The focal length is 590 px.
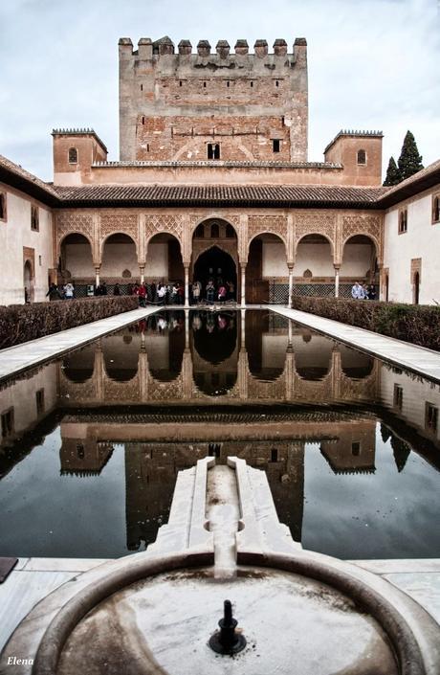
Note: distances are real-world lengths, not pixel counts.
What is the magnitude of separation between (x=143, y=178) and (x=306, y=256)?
27.5ft

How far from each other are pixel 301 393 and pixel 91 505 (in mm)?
3557

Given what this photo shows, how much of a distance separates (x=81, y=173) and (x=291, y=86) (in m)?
14.1

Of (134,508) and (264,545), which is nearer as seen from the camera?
(264,545)

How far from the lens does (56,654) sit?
177 centimetres

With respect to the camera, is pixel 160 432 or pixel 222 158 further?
pixel 222 158

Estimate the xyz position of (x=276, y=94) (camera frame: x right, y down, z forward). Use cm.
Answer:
(326, -1391, 3353)

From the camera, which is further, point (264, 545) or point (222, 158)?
point (222, 158)

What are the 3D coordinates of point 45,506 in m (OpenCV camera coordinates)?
(-1.01, 0.98, 3.40)

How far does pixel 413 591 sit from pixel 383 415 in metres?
3.27

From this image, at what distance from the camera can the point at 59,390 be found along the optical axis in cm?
673

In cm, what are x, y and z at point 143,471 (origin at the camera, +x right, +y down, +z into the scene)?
(-51, 89, 390)

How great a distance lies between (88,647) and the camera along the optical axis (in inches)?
75.0

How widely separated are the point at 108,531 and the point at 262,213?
2281 cm

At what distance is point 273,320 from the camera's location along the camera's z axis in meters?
18.1

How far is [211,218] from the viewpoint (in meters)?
25.5

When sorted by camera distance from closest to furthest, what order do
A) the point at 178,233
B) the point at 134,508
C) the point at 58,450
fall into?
1. the point at 134,508
2. the point at 58,450
3. the point at 178,233

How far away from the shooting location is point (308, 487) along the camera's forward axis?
3.65 m

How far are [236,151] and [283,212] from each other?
975cm

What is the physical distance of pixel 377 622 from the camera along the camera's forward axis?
2020mm

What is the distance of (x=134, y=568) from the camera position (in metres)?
2.31

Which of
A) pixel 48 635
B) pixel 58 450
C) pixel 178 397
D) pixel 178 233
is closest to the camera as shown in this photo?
pixel 48 635

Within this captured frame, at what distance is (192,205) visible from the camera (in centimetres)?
2453
